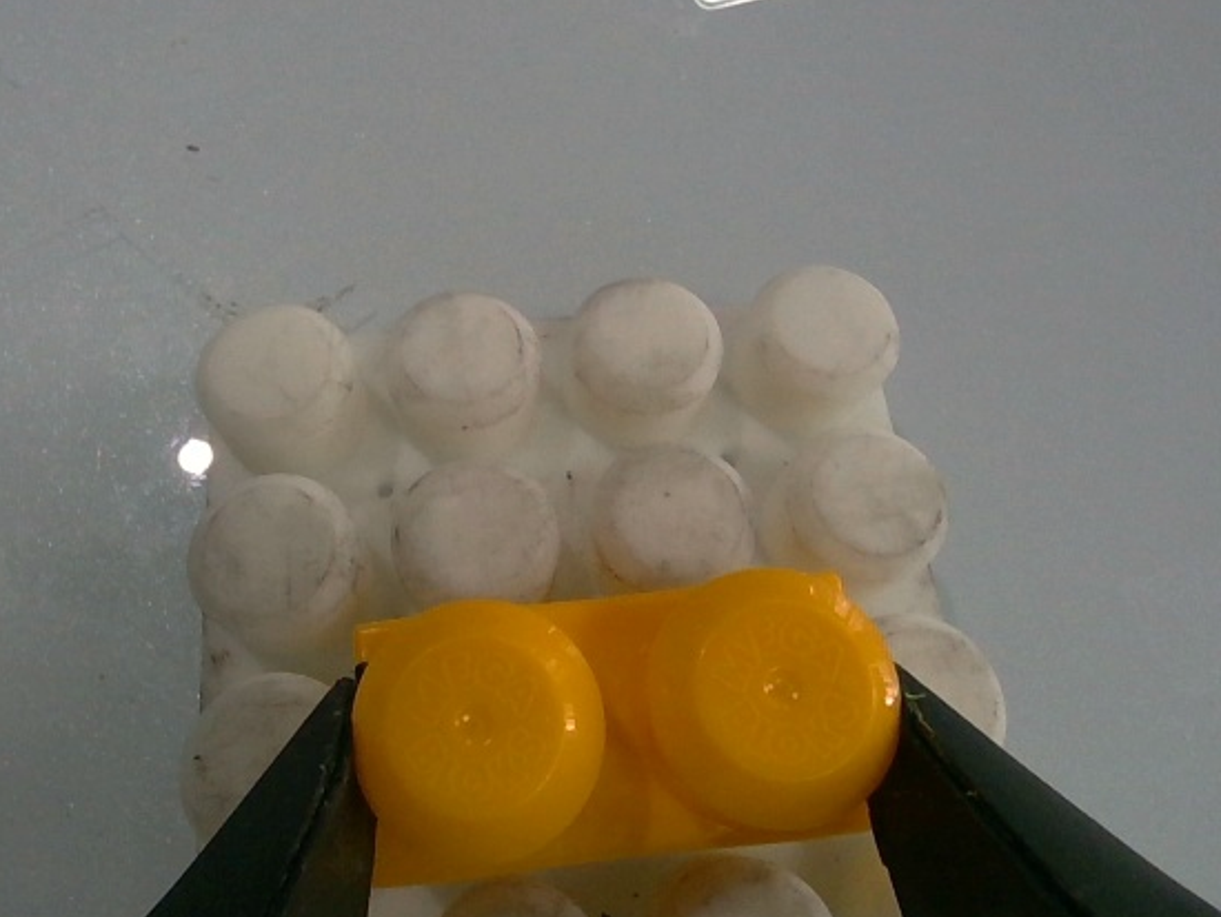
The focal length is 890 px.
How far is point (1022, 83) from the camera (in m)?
0.206
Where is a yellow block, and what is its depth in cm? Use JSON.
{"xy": [720, 713], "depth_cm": 8.6}
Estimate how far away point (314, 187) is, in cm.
19.3
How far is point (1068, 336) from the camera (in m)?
0.180
